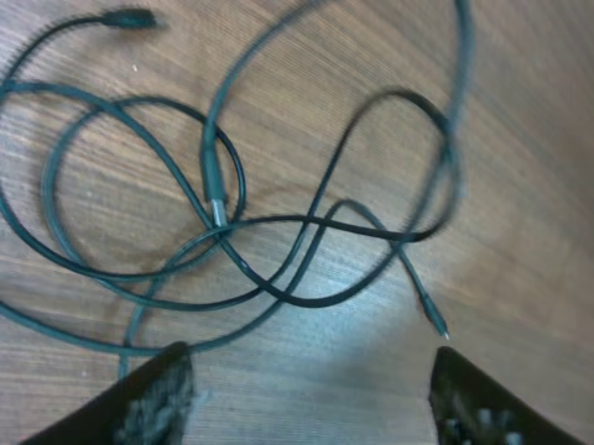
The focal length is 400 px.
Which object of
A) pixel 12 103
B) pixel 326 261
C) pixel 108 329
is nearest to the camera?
pixel 12 103

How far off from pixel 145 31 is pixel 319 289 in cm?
16.6

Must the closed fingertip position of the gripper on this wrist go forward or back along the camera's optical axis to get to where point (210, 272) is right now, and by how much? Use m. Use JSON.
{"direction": "forward", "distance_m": 0.118}

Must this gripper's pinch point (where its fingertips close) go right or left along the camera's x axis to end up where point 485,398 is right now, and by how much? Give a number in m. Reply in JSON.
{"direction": "right", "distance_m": 0.028}

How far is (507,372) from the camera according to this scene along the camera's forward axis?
363 millimetres

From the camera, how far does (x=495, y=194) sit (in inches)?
13.03

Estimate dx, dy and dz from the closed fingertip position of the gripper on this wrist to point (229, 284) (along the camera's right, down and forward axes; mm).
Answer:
(-40, 0, 123)

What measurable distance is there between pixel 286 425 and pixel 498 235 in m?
0.233

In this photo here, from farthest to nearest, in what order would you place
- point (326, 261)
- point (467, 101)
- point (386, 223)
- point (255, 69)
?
point (467, 101)
point (386, 223)
point (326, 261)
point (255, 69)

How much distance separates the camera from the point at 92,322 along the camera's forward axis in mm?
187

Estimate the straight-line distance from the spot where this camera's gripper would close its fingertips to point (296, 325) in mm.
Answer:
150

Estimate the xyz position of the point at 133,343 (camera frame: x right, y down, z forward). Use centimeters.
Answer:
(-7.9, 5.8, 19.6)

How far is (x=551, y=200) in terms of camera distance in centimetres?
37.8

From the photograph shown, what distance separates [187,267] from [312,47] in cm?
14.2

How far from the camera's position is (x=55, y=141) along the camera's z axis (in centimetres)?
17.4

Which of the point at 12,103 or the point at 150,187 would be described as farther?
the point at 150,187

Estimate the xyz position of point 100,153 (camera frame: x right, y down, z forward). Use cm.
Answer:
(-8.7, -3.1, 18.3)

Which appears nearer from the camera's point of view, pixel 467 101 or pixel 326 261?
pixel 326 261

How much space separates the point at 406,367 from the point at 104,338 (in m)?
0.207

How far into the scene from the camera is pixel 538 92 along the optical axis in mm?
351

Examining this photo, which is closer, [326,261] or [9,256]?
[9,256]

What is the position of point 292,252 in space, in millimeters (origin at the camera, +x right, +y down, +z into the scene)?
(-2, 18, 236)

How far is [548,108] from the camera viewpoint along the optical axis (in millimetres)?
362

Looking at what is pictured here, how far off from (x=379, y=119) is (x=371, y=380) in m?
0.178

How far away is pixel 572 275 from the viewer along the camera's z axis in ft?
1.352

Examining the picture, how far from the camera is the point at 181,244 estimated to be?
0.668ft

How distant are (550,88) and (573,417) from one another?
0.370 meters
